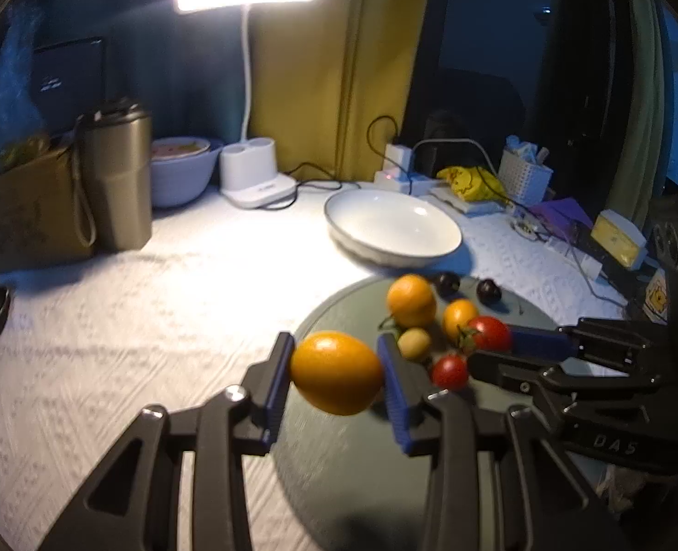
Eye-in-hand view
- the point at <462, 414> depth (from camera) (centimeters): 7
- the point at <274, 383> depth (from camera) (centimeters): 9
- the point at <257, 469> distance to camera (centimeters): 13
